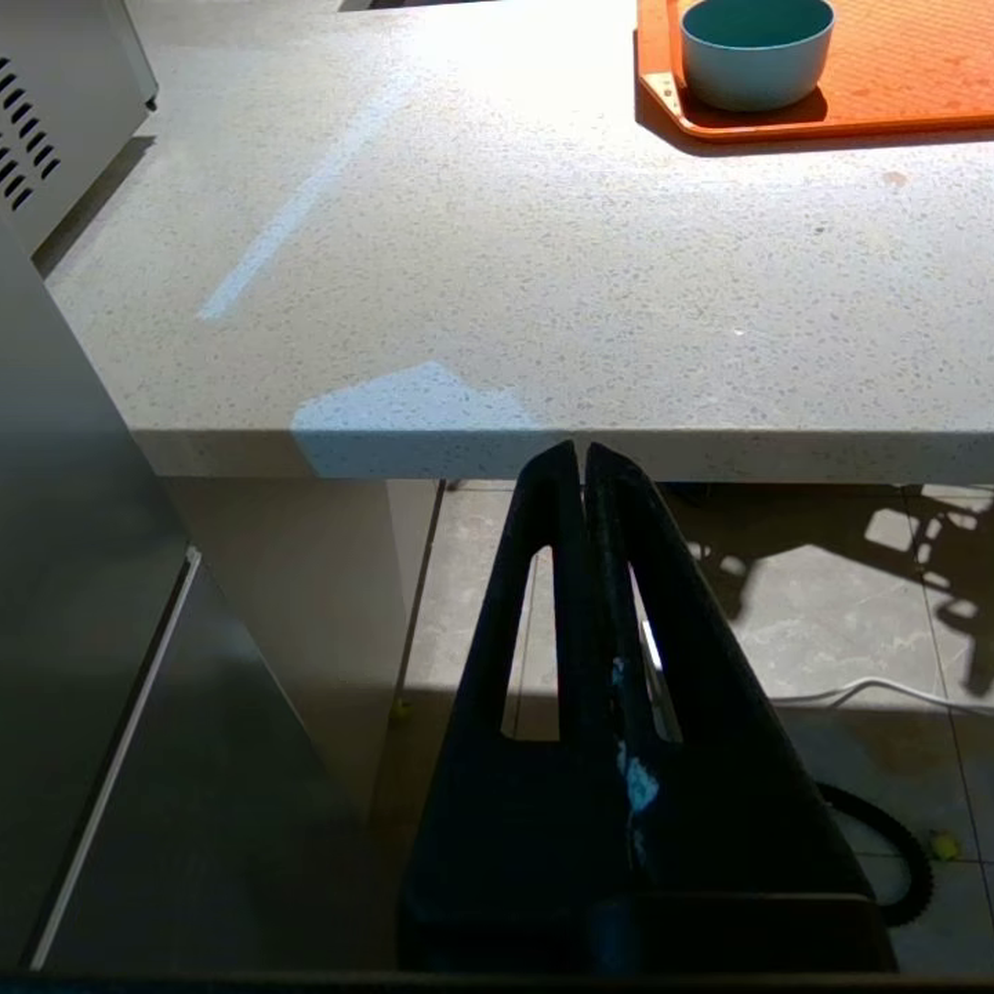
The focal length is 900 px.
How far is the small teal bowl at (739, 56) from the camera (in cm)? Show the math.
True size ≈ 10.0 cm
Edges: (682, 56), (826, 56)
Size in pixels = 826 − 682 = 144 px
Depth = focal length × true size ÷ size in pixels = 900 × 10.0 ÷ 144 = 62.5 cm
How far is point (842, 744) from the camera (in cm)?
116.7
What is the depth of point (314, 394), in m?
0.50
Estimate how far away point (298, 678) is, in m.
0.85
